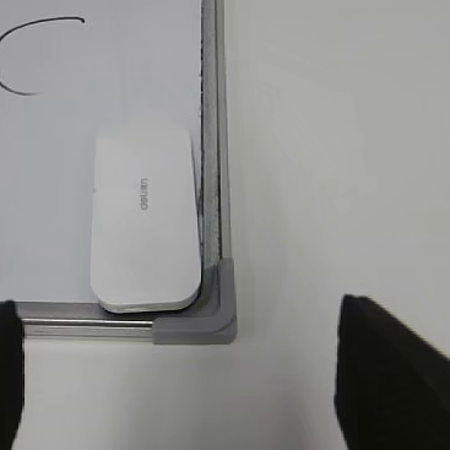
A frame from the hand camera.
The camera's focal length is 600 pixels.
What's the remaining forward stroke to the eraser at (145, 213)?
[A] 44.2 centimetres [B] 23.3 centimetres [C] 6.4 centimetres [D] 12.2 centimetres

B

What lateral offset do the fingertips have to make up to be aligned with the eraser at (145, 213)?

left 1.6 centimetres

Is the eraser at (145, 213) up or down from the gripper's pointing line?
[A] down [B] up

A

